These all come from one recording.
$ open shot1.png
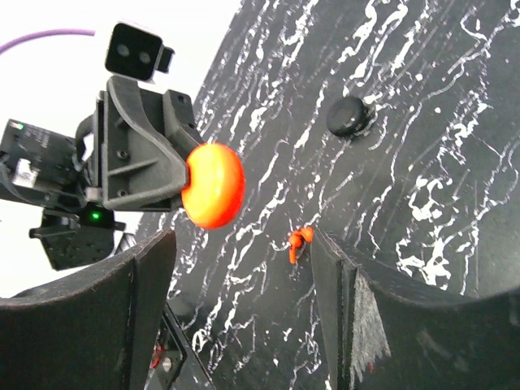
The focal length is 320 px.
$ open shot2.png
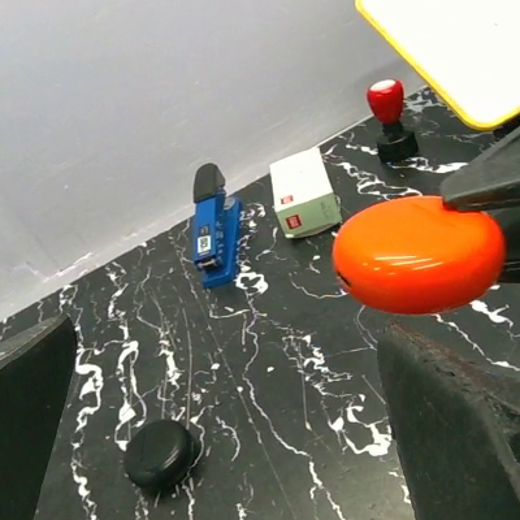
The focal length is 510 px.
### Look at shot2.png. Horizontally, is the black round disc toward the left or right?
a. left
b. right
a

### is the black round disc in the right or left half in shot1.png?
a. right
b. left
a

